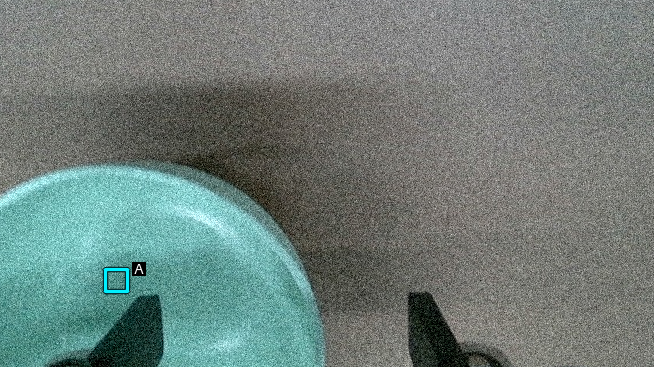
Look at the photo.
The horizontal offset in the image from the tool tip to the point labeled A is 7.3 cm to the left.
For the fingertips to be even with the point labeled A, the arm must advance 2.6 cm.
